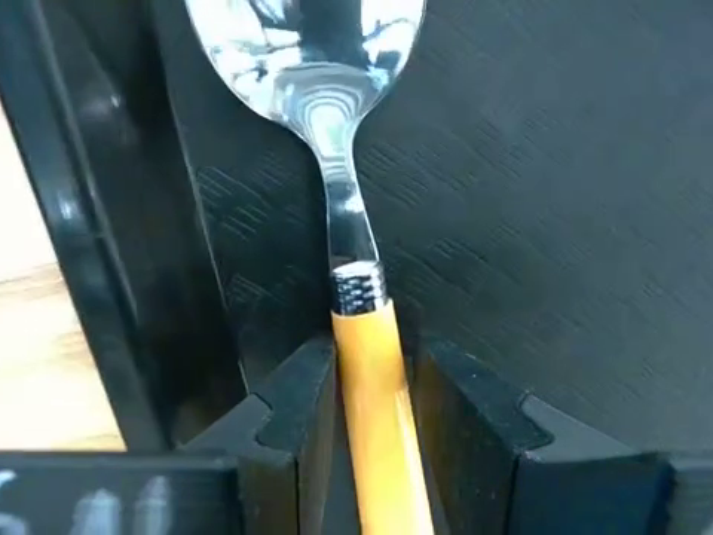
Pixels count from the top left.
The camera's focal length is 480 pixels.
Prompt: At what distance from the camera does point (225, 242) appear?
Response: 0.102 m

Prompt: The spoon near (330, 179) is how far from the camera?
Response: 0.097 m

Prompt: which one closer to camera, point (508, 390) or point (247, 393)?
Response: point (508, 390)

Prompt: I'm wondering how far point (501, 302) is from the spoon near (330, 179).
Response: 0.051 m

